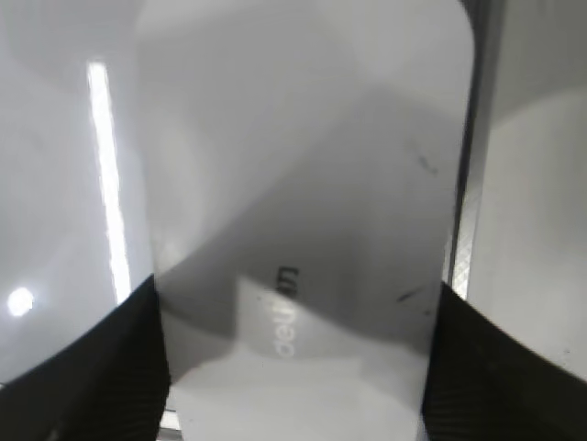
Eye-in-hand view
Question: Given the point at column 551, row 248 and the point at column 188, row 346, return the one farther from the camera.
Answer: the point at column 551, row 248

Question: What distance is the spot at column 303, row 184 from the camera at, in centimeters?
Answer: 8 centimetres

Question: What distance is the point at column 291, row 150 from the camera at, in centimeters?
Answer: 8 centimetres

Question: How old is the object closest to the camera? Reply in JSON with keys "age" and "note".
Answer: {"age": null, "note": "can't tell its age from a photo"}

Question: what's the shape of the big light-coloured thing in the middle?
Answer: It's an elongated block shape with rounded corners.

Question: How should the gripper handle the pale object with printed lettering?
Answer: Hold it by its opposite long sides with a gentle, even squeeze, since it's unclear how rigid it is.

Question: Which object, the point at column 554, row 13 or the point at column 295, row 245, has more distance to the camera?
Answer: the point at column 554, row 13

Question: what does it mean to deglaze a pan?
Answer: Adding liquid to loosen the browned bits

